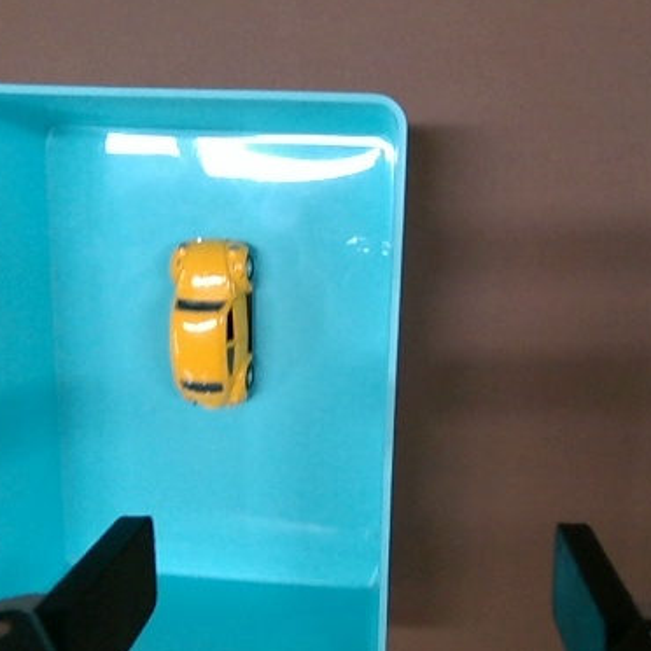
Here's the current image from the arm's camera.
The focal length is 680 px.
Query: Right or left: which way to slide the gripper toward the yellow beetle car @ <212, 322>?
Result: left
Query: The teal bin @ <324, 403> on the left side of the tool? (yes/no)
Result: yes
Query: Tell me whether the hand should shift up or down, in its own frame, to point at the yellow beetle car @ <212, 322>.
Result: up
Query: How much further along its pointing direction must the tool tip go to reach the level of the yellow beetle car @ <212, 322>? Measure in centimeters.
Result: 23.7 cm
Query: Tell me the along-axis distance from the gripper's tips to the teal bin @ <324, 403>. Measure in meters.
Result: 0.276 m
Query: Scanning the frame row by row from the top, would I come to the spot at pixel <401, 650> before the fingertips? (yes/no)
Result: no
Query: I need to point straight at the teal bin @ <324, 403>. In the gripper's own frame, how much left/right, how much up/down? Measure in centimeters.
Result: 3.9 cm to the left, 2.6 cm down
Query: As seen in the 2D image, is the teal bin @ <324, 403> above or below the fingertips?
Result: above
